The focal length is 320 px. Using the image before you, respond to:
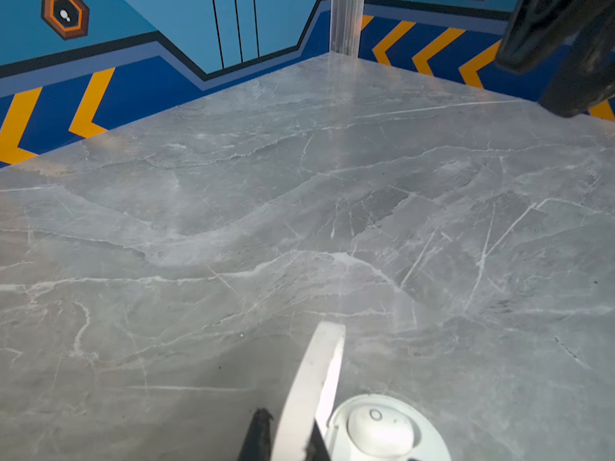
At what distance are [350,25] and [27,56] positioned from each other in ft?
1.677

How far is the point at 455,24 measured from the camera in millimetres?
524

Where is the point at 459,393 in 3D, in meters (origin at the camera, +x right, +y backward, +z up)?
(0.077, -0.167, -0.079)

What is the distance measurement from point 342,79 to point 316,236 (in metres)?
0.334

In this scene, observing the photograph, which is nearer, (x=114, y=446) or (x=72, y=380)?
(x=114, y=446)

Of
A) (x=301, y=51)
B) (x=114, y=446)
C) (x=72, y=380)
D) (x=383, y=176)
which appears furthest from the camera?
(x=301, y=51)

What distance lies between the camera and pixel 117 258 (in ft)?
0.750

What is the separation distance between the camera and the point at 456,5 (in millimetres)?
513

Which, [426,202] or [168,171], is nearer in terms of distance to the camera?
[426,202]

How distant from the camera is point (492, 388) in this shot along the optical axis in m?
0.170

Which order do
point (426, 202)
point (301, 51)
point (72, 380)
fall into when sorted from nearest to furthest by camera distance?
point (72, 380) → point (426, 202) → point (301, 51)

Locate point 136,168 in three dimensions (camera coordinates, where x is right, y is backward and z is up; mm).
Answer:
(-176, -317, 59)

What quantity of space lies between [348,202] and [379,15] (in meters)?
0.468

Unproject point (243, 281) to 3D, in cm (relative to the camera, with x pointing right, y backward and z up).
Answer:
(-4.5, -21.6, -3.3)

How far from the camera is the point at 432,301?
20.9 cm

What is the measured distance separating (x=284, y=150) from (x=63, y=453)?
0.289m

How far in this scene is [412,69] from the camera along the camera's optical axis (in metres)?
0.595

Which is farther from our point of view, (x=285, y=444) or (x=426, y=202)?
(x=426, y=202)

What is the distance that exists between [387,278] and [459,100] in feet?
1.066

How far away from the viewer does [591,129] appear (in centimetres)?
38.3

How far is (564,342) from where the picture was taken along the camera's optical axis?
19.1 centimetres

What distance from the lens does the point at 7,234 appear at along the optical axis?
9.60 inches

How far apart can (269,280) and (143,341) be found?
8.5 centimetres
